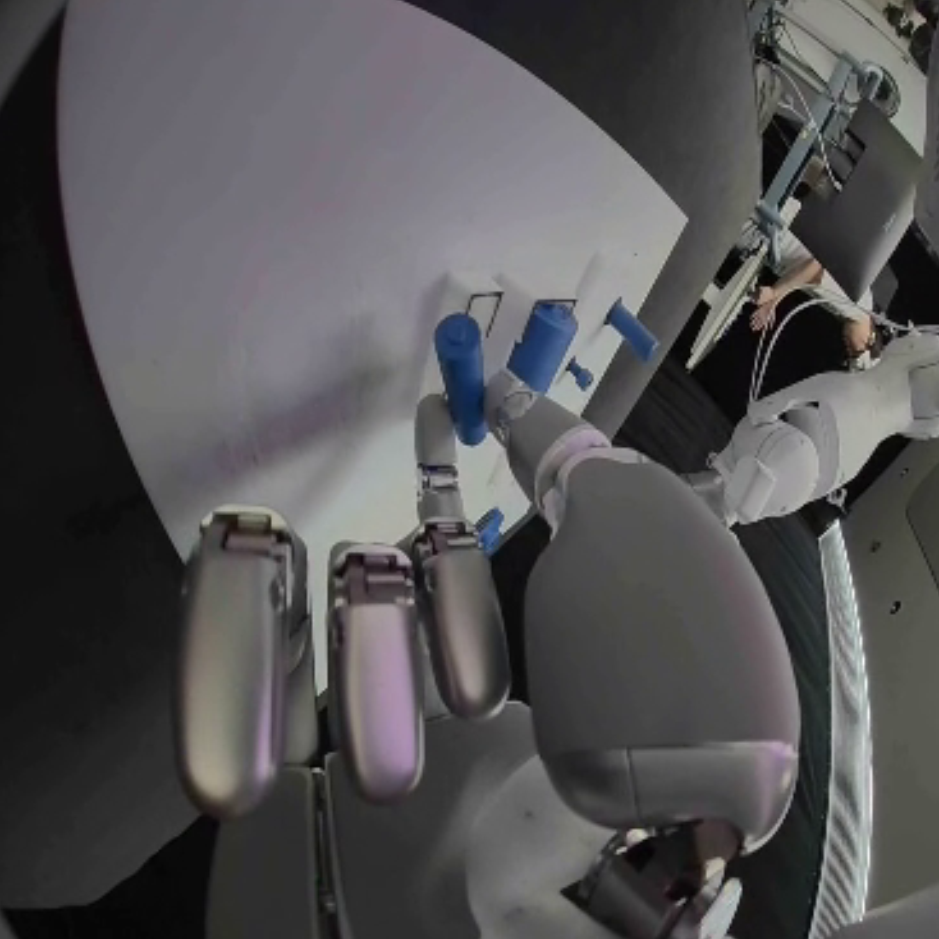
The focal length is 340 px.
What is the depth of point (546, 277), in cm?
16.7
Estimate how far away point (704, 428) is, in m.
1.896
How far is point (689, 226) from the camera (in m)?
0.286
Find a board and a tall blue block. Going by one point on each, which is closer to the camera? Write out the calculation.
Board: pixel (282, 231), depth ≈ 6.5 cm
Tall blue block: pixel (538, 349), depth ≈ 15.3 cm
Compare the depths: 6.5 < 15.3
Closer: board
